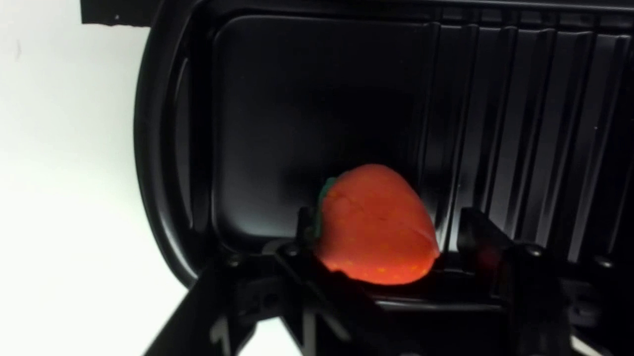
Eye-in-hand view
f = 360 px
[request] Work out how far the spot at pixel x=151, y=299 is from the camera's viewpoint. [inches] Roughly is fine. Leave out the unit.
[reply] 8
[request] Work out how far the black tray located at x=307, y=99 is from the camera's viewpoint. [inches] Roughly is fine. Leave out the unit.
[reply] 7
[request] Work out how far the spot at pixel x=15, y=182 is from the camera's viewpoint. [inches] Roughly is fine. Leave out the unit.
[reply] 8
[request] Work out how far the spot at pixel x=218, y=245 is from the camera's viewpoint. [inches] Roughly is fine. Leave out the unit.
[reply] 8
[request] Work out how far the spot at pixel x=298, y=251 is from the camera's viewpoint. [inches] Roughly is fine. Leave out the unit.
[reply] 5
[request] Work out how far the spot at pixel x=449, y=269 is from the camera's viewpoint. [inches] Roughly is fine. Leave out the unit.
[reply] 8
